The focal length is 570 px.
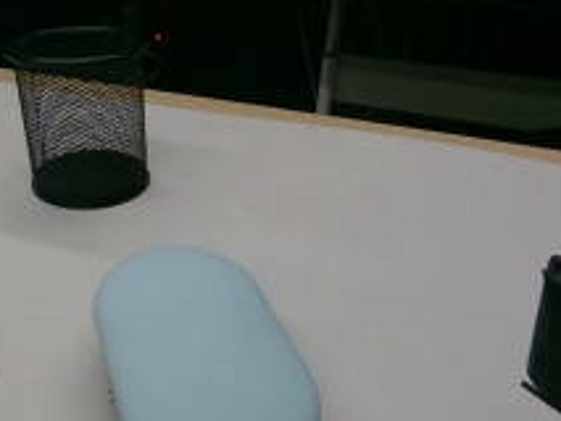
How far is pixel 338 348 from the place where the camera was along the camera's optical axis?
273mm

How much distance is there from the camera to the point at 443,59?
1.942 m

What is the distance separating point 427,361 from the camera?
272 mm

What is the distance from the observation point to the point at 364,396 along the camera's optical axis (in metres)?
0.249

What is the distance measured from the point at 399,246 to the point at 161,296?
178 mm

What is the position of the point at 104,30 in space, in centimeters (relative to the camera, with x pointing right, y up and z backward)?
(-12.2, 12.5, -38.7)

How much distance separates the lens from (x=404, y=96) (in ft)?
5.936

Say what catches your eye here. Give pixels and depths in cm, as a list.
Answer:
- cup [82, 117]: 33.5 cm
- brush [212, 374]: 19.7 cm

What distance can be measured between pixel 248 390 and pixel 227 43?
71.51 inches

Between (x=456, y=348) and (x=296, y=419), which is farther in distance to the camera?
(x=456, y=348)

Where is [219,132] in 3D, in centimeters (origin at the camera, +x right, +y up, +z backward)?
(-5.3, 6.7, -49.7)

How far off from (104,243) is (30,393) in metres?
0.119

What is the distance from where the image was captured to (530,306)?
1.047 feet

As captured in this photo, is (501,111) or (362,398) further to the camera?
(501,111)

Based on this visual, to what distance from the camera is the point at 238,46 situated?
1.872 metres

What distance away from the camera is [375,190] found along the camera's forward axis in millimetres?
423

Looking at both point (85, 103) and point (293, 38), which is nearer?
point (85, 103)
